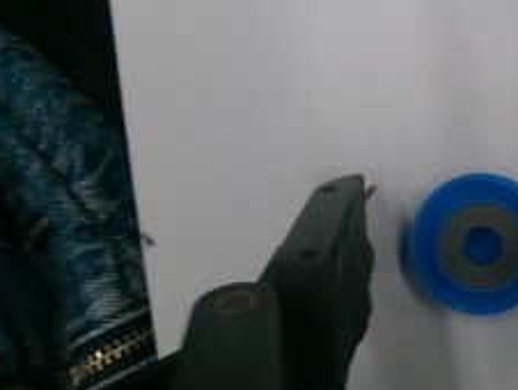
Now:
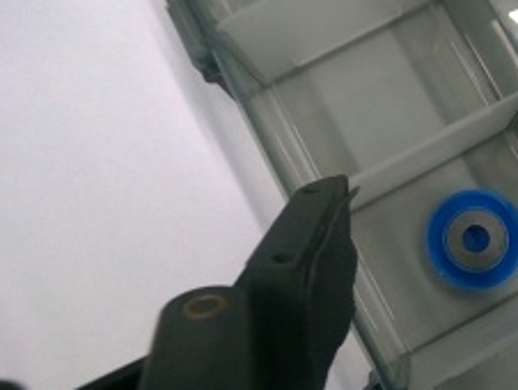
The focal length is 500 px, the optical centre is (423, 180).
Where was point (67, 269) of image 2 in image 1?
[480, 141]
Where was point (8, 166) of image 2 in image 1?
out of view
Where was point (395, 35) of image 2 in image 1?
out of view
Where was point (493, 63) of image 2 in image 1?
out of view
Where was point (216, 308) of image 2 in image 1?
on the gripper
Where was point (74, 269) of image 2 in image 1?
[489, 144]
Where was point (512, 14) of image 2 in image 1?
out of view
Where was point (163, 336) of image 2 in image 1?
on the gripper
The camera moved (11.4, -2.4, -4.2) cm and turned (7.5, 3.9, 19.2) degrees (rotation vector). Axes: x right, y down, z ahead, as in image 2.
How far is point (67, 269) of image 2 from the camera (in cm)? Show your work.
Match in image 1: (480, 141)
Lens distortion: small
Corrected for the turn = (480, 141) rotated by (-7.5, -3.9, -19.2) degrees = (441, 195)
Shift in x = 441 - 67 = 374 px
Pixels from centre = 441 - 423 = 18 px
Depth = (focal length * move right - pixels from centre * move ahead) / shift = (500 * 11.4 - 18 * (-4.2)) / 374 = (5700 - (-75.6)) / 374 = 5775.6 / 374 = 15.4 cm
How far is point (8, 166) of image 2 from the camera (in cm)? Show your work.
Match in image 1: out of view, so can't triangulate
Estimated depth ≈ 15.7 cm
